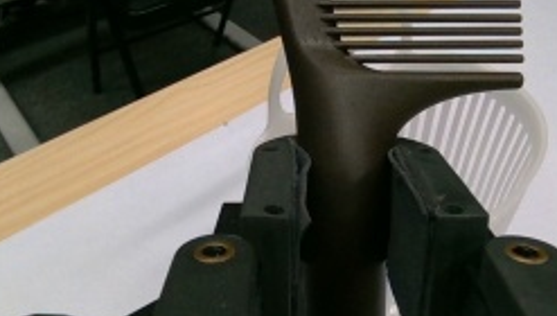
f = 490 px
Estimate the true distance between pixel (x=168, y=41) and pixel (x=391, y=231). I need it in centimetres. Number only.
174.2
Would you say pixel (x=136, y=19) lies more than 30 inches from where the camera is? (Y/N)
Y
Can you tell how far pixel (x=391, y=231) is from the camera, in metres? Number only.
0.097
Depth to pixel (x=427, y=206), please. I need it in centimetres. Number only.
7.8
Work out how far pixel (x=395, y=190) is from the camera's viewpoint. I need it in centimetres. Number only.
9.4
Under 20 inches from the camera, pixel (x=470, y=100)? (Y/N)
Y
